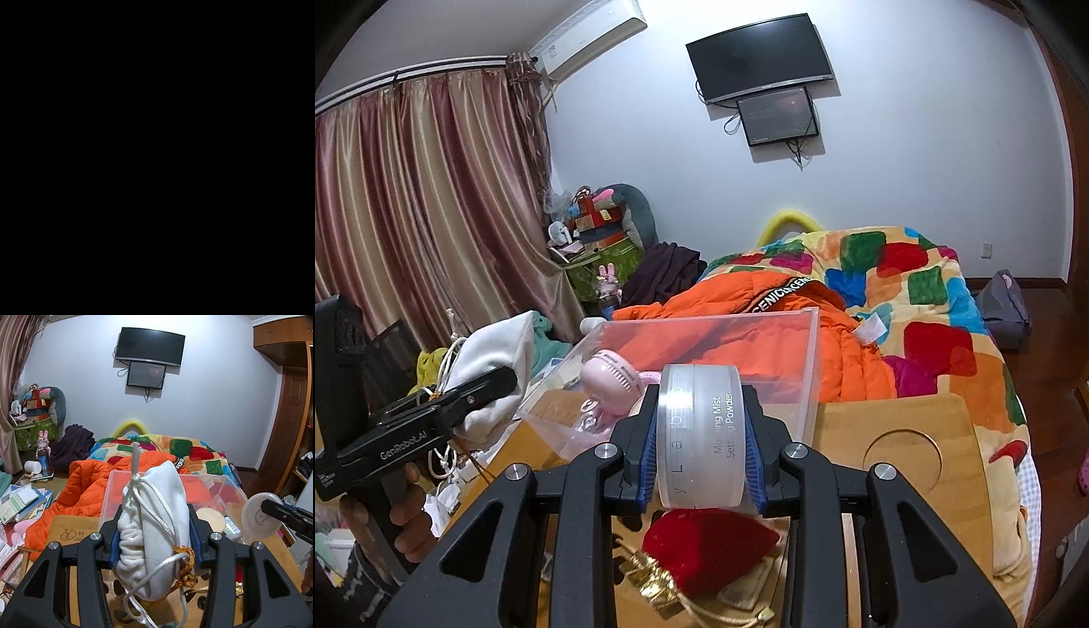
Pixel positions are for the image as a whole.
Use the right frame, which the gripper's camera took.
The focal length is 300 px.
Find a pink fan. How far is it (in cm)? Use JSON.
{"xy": [609, 377], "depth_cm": 24.5}
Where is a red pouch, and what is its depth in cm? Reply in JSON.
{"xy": [702, 550], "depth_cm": 14.6}
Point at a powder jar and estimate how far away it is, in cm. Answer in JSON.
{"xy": [700, 435], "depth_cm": 9.3}
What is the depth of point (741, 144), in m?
1.458
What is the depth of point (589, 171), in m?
1.890
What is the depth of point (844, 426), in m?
0.221
